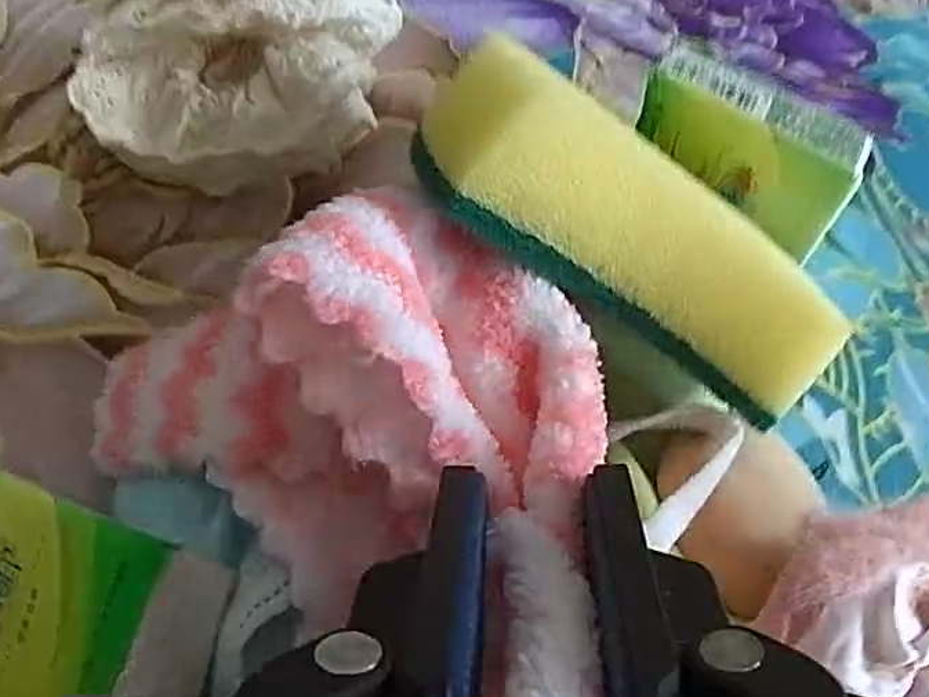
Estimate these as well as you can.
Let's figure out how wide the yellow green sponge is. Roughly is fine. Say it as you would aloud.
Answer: three centimetres
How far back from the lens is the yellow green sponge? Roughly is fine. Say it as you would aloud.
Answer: fifteen centimetres
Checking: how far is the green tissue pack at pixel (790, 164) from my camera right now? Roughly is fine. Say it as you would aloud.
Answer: twenty-two centimetres
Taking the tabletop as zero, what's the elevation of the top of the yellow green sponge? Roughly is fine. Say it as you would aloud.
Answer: eight centimetres
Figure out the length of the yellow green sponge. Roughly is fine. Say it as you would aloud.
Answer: nine centimetres
